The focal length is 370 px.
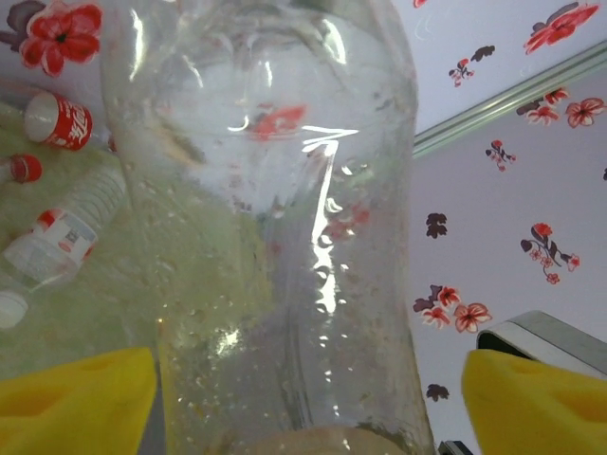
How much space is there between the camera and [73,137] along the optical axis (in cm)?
46.6

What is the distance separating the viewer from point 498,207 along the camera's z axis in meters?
0.752

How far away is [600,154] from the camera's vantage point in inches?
27.34

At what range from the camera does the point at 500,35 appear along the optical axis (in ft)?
2.037

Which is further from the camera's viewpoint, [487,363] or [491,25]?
[491,25]

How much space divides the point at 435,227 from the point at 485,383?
75.4cm

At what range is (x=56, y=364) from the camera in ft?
1.250

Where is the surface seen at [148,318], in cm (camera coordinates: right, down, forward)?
(-21.4, 12.6, 51.2)

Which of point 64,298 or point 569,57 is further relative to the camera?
point 569,57

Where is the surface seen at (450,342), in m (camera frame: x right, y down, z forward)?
(0.289, 0.228, 0.732)

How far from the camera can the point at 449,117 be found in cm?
79.6

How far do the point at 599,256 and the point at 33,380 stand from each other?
32.52 inches

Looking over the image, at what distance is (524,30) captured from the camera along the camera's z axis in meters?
0.627

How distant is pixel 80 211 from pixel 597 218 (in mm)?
828

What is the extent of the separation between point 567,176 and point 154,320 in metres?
0.777

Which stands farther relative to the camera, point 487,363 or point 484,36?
point 484,36

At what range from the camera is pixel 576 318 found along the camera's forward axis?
0.653m

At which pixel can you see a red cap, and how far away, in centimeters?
[24, 170], 39.4 centimeters
